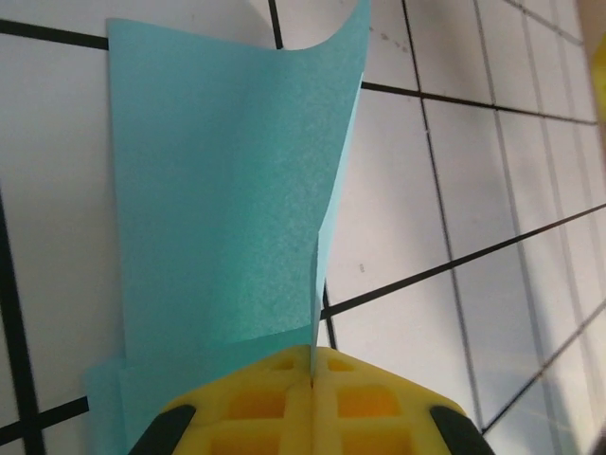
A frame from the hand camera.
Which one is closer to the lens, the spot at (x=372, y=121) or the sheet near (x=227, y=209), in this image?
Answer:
It's the sheet near (x=227, y=209).
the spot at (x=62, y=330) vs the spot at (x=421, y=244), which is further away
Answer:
The spot at (x=421, y=244) is further.
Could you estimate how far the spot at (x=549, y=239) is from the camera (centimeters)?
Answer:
The camera is 31.9 centimetres from the spot at (x=549, y=239).
